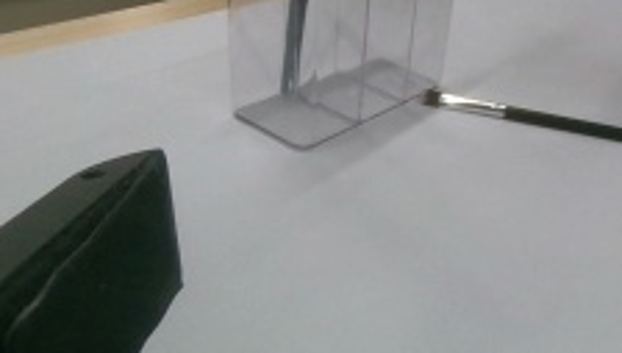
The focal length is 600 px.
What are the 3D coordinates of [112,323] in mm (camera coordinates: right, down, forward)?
(-23, 17, 77)

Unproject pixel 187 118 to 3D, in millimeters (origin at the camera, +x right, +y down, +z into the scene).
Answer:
(-65, -32, 337)

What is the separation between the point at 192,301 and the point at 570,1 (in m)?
0.497

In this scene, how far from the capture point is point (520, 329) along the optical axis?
0.213 meters

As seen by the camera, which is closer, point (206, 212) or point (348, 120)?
point (206, 212)

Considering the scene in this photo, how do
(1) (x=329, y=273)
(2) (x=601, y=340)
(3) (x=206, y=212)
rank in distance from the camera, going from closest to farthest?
1. (2) (x=601, y=340)
2. (1) (x=329, y=273)
3. (3) (x=206, y=212)

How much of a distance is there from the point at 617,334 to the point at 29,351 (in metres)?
0.206

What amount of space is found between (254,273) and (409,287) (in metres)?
0.059

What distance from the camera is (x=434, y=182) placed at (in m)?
0.292

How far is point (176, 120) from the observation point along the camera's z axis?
33.5cm

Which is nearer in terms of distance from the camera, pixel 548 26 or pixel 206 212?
pixel 206 212

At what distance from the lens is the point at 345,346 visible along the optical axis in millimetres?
208

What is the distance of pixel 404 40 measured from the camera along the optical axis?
33.0 cm

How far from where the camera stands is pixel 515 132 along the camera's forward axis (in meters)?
0.337

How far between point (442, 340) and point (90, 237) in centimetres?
16.2

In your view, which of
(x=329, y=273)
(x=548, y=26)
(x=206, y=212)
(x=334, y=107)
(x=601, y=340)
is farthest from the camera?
(x=548, y=26)

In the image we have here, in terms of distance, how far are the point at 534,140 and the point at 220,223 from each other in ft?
0.594

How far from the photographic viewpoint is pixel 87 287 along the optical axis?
0.072m

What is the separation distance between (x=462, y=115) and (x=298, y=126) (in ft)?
0.352

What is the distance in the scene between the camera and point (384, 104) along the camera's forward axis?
0.344 m

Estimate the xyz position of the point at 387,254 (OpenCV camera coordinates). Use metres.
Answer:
(0.032, 0.031, 0.247)

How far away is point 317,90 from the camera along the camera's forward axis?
0.297m

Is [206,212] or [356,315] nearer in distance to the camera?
[356,315]
